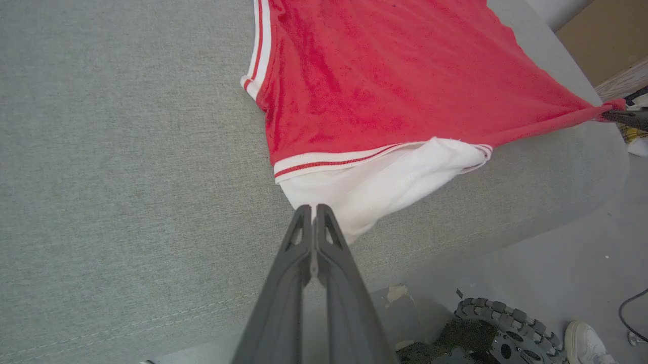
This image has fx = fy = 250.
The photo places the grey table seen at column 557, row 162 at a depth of 35.5cm.
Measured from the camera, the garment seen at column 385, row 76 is 26.7cm away.
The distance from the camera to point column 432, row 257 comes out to 26.6cm.
